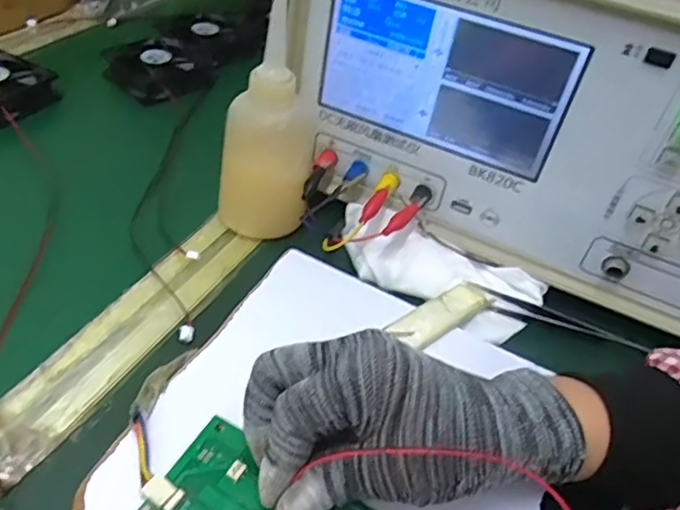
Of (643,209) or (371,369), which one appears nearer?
(371,369)

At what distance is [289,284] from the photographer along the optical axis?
390 millimetres

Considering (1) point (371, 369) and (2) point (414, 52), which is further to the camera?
(2) point (414, 52)

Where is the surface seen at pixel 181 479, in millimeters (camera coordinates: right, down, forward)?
(-74, 105, 284)

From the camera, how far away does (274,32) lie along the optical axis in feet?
1.209

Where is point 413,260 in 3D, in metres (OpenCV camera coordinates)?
(0.050, 0.004, 0.417)

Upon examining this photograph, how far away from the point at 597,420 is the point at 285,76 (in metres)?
0.259

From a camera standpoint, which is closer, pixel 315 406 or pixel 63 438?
pixel 315 406

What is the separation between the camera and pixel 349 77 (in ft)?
1.363

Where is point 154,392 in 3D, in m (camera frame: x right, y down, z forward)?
(-0.097, 0.072, 0.314)

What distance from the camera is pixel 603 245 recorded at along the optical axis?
0.400 m

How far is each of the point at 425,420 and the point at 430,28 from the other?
9.42 inches

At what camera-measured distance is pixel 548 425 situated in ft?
0.898

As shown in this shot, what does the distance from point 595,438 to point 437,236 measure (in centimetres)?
19.5

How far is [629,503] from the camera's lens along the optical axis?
313 millimetres

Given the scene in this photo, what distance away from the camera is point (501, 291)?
421mm

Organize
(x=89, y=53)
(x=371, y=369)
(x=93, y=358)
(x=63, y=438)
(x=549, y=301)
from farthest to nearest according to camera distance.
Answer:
(x=89, y=53)
(x=549, y=301)
(x=93, y=358)
(x=63, y=438)
(x=371, y=369)

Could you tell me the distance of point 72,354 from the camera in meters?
0.345

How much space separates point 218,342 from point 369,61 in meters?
0.207

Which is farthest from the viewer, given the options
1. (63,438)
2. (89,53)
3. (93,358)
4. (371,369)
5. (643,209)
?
(89,53)

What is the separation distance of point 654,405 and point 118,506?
0.260 meters

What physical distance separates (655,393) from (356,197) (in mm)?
235

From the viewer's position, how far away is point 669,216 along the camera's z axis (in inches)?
14.60
